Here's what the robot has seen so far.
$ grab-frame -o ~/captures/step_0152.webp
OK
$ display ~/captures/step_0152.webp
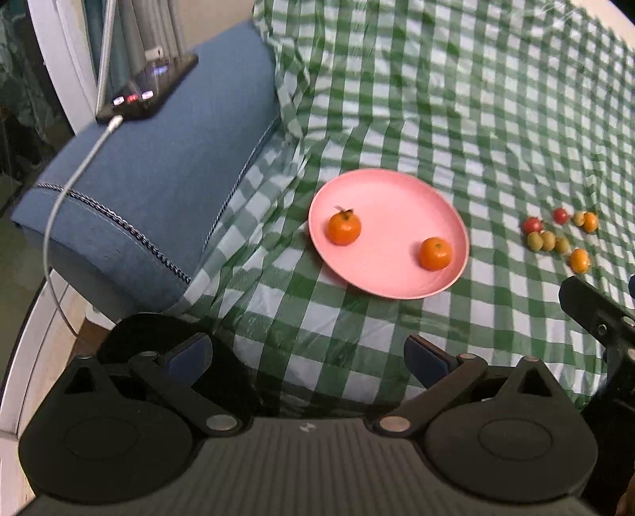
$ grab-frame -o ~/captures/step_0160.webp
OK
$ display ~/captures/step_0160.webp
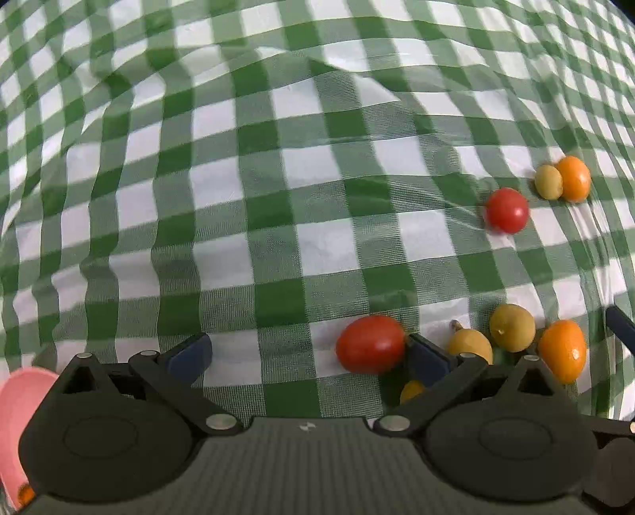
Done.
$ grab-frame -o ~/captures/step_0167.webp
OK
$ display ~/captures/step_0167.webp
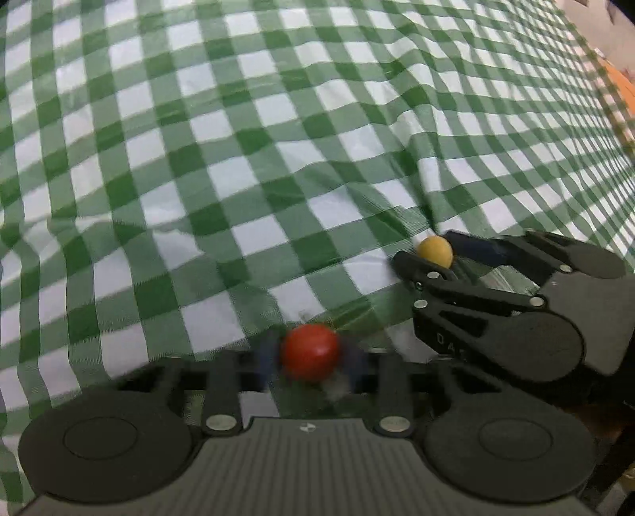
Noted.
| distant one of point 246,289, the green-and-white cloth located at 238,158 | The green-and-white cloth located at 238,158 |
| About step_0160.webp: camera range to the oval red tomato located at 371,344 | 0.129 m |
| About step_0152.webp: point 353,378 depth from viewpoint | 0.268 m |
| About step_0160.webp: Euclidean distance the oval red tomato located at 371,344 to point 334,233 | 0.067 m |
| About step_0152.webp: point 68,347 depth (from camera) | 0.712 m |
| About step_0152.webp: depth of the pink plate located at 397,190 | 0.386 m |
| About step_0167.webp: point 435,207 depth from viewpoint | 0.230 m |
